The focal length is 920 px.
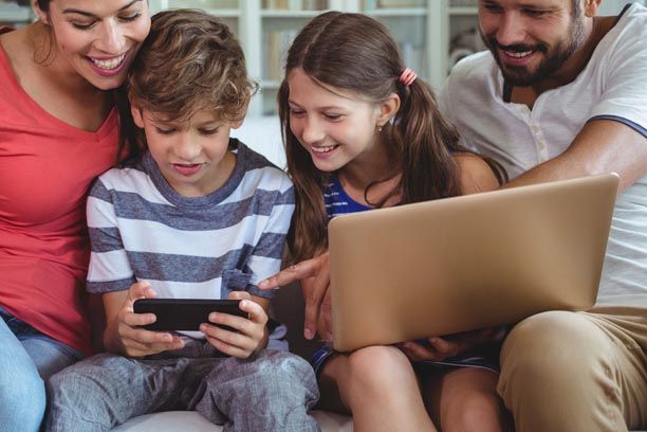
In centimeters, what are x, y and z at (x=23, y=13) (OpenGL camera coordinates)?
(-132, 89, -396)

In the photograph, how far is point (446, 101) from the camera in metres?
1.80

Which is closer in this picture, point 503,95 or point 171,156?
point 171,156

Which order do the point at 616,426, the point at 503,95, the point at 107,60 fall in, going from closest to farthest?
the point at 616,426
the point at 107,60
the point at 503,95

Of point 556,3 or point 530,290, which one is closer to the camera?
point 530,290

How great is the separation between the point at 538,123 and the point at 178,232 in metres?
0.64

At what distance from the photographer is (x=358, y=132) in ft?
4.67

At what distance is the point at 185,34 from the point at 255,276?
390 millimetres

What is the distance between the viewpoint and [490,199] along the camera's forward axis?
43.9 inches

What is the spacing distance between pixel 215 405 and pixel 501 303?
16.7 inches

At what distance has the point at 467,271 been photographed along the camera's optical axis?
1.17 m

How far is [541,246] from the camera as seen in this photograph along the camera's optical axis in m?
1.17

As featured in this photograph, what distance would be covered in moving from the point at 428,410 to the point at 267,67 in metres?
2.90

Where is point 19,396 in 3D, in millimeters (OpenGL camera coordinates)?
(-385, -229, -1151)

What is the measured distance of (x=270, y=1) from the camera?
13.2 feet

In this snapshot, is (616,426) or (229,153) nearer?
(616,426)

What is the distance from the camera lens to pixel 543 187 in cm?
113

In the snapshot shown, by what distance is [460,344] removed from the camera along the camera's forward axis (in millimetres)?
1363

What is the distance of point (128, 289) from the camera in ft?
4.58

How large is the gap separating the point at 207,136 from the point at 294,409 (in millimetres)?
426

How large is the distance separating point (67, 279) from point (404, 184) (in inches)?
22.1

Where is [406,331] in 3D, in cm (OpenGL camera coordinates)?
(11, -15, -125)

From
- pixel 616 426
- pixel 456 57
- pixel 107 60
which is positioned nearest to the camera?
pixel 616 426
